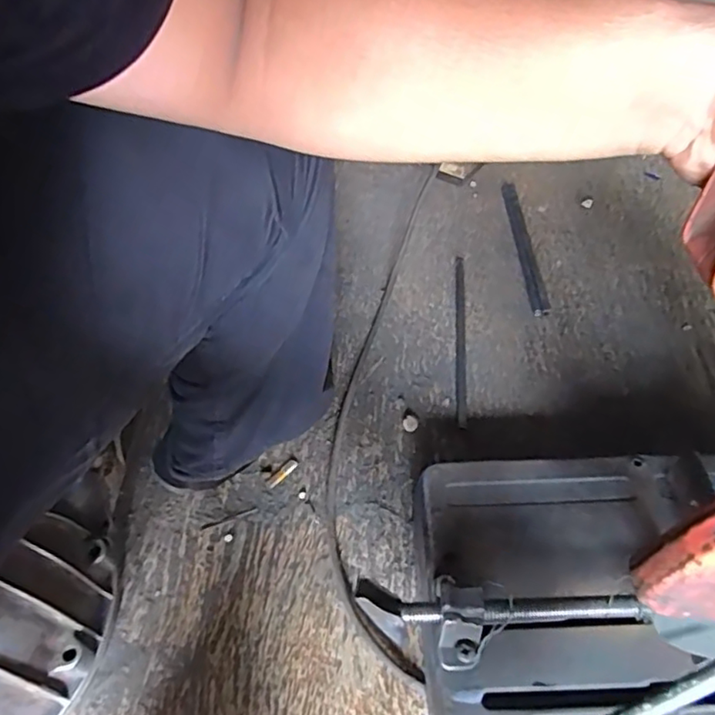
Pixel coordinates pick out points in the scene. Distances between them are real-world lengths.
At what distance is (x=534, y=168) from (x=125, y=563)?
875 millimetres

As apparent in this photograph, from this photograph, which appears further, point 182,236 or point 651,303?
point 651,303

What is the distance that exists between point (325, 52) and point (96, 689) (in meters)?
0.570

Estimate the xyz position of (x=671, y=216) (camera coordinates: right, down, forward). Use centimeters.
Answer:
(50.6, -22.6, 94.6)

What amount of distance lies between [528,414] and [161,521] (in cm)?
44.7

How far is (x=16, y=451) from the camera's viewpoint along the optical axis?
0.382 meters

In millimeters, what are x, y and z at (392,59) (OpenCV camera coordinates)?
(15, -129, 255)

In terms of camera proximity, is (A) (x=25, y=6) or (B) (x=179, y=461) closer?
(A) (x=25, y=6)

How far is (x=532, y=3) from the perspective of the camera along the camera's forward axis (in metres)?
0.232

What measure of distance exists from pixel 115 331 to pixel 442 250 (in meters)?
0.616

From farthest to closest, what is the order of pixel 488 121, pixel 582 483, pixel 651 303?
1. pixel 651 303
2. pixel 582 483
3. pixel 488 121

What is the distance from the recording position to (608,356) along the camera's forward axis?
2.539 ft

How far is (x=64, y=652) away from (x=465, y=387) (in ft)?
1.674

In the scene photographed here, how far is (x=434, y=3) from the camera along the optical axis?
0.244m

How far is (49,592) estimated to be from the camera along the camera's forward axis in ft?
1.705

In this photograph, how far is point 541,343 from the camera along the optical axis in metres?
0.787

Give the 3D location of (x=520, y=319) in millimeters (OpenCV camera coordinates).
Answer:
(225, -53, 810)

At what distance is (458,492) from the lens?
587mm

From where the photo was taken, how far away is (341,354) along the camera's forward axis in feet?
2.631

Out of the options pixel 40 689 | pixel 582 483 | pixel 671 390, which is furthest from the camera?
pixel 671 390

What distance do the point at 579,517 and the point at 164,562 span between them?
427mm

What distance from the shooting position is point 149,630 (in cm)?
57.7

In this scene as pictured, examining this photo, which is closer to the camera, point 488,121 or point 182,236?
point 488,121
